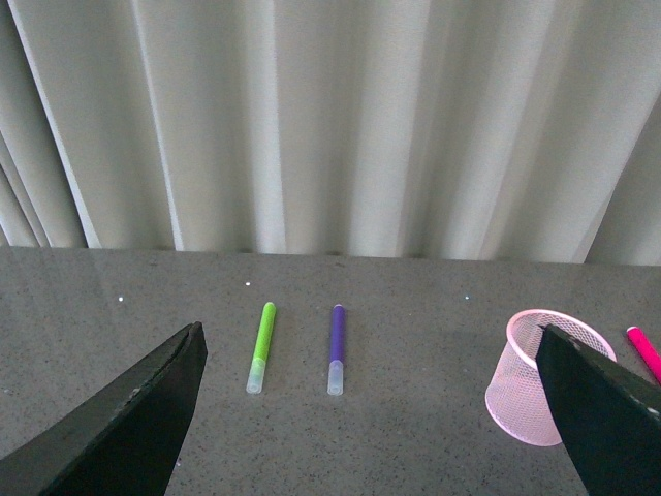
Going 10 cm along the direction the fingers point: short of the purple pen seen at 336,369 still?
Yes

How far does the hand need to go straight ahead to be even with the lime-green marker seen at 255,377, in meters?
0.234 m

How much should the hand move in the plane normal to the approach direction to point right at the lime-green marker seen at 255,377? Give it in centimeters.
Left: 8.7 cm, down: 26.1 cm

